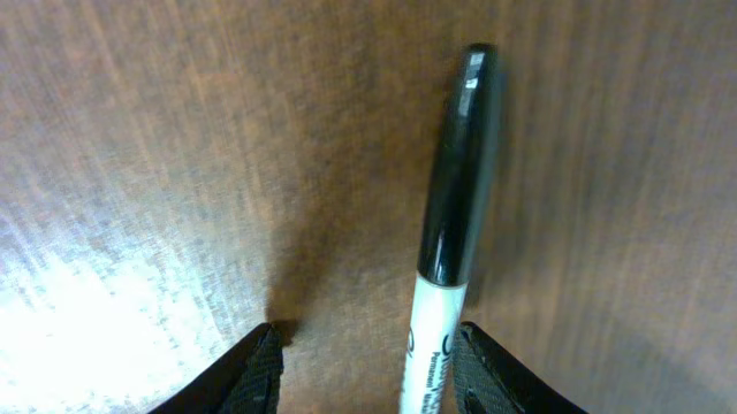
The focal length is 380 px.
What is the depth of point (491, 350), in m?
0.07
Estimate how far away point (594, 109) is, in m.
0.09
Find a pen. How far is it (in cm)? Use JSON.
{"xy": [466, 148], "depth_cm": 8.0}
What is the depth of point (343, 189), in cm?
9.0
